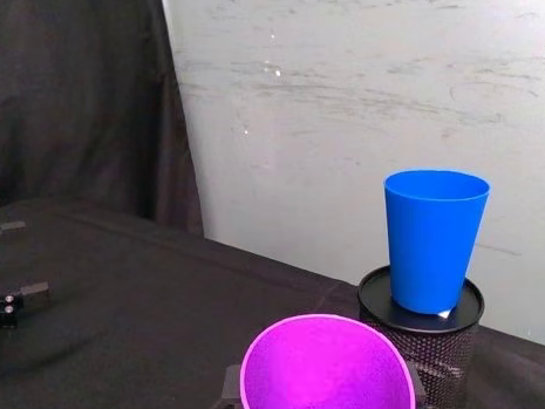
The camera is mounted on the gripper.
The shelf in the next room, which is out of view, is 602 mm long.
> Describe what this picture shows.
A blue cup stands on an upturned black mesh holder on a dark cloth, with a bright purple cup in front of it and a scuffed pale wall behind.
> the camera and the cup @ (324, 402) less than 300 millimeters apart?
yes
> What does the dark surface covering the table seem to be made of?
Black fabric
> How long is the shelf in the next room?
The shelf in the next room is 602 mm long.
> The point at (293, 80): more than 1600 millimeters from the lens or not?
no
